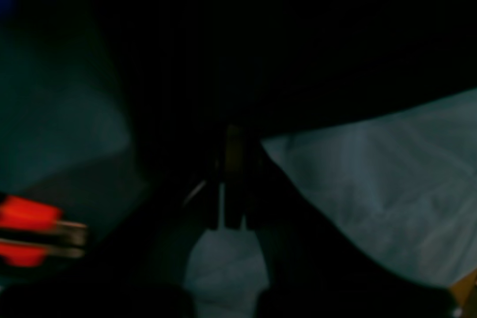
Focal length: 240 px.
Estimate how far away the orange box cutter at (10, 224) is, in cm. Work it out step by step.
True span ≈ 2.8 cm
Opposite edges: (1, 257), (18, 197)
Span in pixels = sqrt((18 - 1)^2 + (257 - 197)^2) = 62 px
Distance = focal length * true span / span in pixels = 240 * 2.8 / 62 = 10.8 cm
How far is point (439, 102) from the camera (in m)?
0.16
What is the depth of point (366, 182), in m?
0.17
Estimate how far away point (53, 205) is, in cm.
11.4
